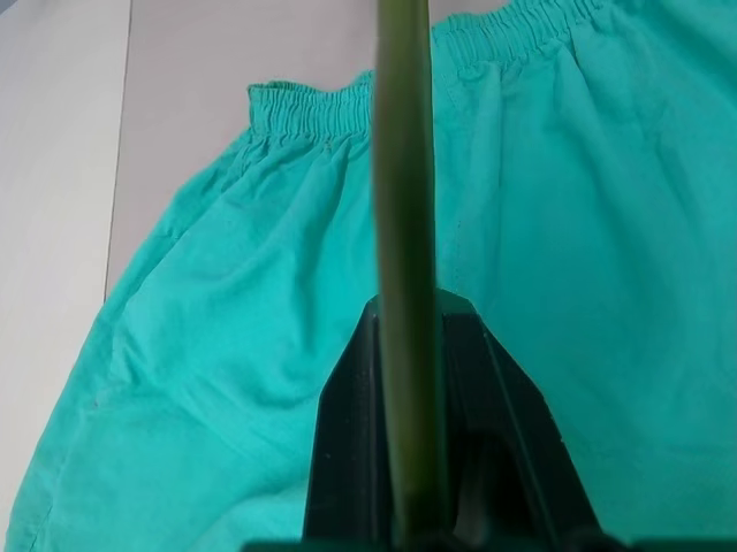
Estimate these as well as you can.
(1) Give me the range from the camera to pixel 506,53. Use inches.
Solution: Close to 8 inches.
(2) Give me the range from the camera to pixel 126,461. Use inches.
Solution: Close to 9 inches.
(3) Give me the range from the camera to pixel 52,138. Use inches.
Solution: Close to 16 inches.
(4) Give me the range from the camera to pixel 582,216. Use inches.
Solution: Close to 7 inches.
